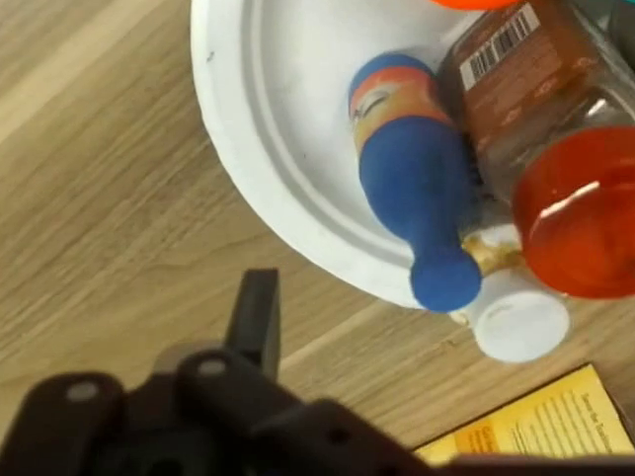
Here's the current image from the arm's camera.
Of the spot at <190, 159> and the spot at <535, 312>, the spot at <535, 312> is higher.
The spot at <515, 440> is 23 mm above the table.
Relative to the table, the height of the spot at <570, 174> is 106 mm.
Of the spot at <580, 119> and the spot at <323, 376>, the spot at <580, 119> is higher.
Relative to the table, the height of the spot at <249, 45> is 18 mm.
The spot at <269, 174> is 21 mm above the table.
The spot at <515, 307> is 97 mm above the table.
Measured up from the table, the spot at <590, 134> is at 99 mm.
